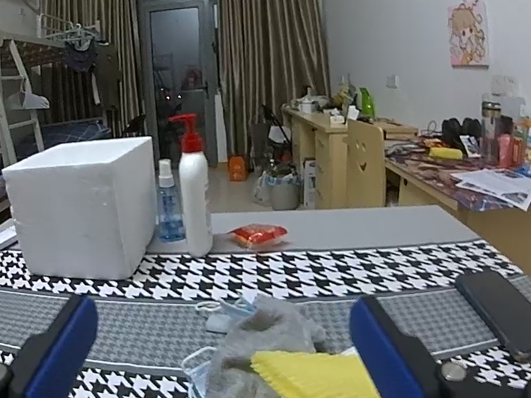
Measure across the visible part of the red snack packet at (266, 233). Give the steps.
Actual span ≈ 7.8 cm
Endpoints: (234, 240), (285, 229)
Span in the image = √((285 − 234)² + (240 − 229)²) = 52 px
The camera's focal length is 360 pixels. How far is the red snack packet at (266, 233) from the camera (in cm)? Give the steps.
Distance = focal length × actual span / span in the image = 360 × 7.8 / 52 = 54.0 cm
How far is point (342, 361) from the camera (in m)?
0.22
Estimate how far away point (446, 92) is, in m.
1.46
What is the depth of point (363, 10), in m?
2.36
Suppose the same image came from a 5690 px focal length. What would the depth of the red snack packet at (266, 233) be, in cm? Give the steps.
Distance = focal length × actual span / span in the image = 5690 × 7.8 / 52 = 853.5 cm
